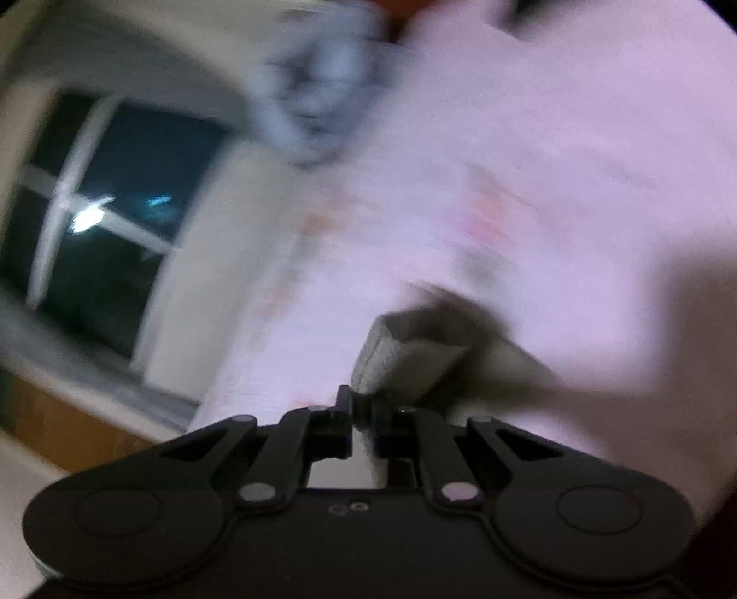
Q1. Estimate depth: the surface at (110, 256).
A1. about 158.8 centimeters

Q2. Report the depth value at the surface at (461, 35).
A2. about 48.7 centimeters

Q3. If I'm looking through this camera, how far away is the surface at (194, 159)?
A3. about 157.7 centimeters

